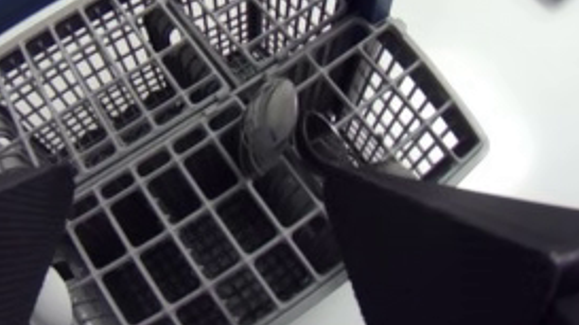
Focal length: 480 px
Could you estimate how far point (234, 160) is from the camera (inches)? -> 6.6 inches
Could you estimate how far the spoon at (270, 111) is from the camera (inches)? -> 6.1 inches
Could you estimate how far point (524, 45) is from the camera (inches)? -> 12.6 inches
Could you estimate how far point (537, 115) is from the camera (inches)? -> 11.9 inches
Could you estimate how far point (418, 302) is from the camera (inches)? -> 3.2 inches
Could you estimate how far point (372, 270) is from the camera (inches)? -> 3.8 inches
